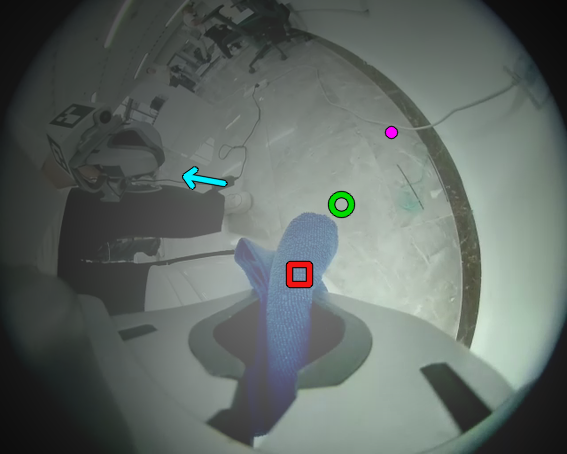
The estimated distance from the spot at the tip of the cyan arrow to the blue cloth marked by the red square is 169.5 cm.
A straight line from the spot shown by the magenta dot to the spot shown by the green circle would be 33.6 cm long.
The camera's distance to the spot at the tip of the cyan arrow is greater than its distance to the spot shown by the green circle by 81.0 cm.
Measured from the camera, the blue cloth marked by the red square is 6.1 cm away.
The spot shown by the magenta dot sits 34.4 cm from the camera.
